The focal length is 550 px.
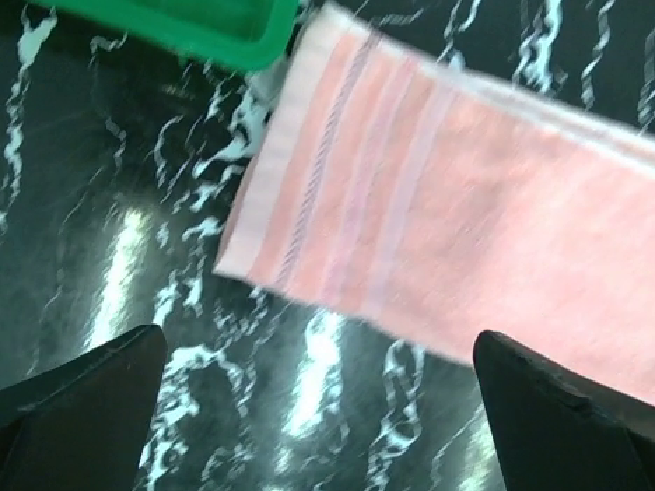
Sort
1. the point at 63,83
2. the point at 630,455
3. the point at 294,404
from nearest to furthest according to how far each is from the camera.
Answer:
1. the point at 630,455
2. the point at 63,83
3. the point at 294,404

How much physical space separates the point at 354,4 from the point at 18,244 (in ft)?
0.78

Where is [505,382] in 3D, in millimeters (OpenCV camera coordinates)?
(42, 32, 126)

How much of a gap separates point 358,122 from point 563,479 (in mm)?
255

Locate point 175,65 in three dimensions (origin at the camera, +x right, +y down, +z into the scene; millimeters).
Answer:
(-86, -102, 313)

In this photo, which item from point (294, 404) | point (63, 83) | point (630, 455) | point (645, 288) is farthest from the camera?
point (645, 288)

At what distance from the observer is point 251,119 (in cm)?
32.2

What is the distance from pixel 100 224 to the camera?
312mm

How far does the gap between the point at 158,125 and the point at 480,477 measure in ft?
1.01

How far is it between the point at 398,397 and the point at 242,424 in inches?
3.94

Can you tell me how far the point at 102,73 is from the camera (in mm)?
307

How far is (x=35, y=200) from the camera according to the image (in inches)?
12.01

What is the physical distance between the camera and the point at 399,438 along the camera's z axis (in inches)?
13.83

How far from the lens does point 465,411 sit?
0.36 meters

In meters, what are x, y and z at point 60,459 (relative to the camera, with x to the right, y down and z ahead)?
(-0.045, 0.036, 0.089)

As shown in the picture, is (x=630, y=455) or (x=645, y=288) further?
(x=645, y=288)

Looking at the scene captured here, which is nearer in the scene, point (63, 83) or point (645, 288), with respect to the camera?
point (63, 83)

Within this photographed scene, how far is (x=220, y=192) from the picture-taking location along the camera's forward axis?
0.32 m

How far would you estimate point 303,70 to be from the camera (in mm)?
305

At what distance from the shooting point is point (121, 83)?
0.31 metres

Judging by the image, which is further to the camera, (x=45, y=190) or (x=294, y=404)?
(x=294, y=404)

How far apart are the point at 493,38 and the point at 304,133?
139 millimetres

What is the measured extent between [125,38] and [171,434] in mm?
232
